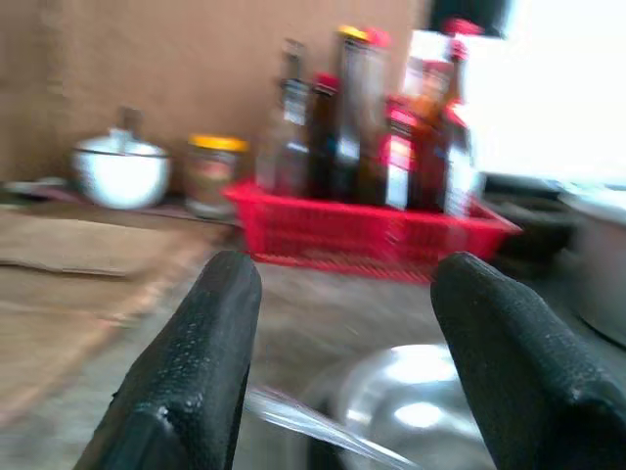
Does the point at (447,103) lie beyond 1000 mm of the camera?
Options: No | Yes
No
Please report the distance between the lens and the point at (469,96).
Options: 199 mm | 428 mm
428 mm
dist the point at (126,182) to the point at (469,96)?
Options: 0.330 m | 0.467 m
0.467 m
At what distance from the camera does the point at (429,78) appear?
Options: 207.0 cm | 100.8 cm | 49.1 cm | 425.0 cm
49.1 cm
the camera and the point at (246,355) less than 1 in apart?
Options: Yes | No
No
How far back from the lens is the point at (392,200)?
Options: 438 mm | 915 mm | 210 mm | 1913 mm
438 mm
